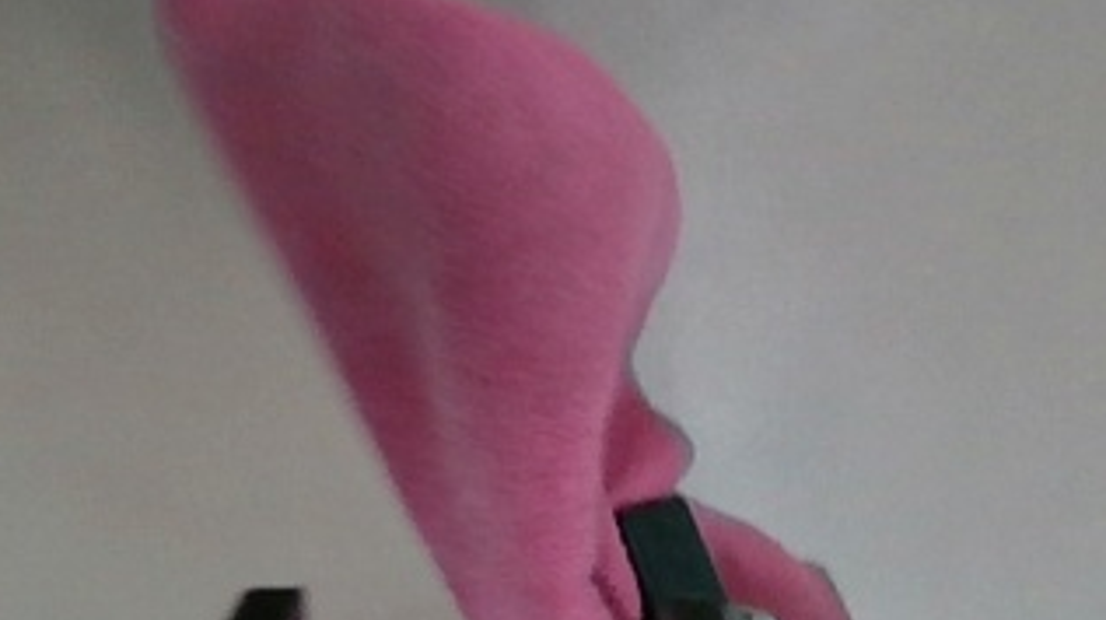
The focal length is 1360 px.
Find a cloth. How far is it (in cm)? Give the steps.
Location: (453, 274)
Endpoints: (360, 418), (673, 253)
Span in the image = √((673 - 360)² + (418 - 253)²) = 354 px
Real span ≈ 5.7 cm
Distance = focal length × real span / span in the image = 1360 × 5.7 / 354 = 21.9 cm
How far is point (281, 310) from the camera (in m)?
0.584
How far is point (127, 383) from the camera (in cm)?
61.1
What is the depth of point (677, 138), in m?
0.531
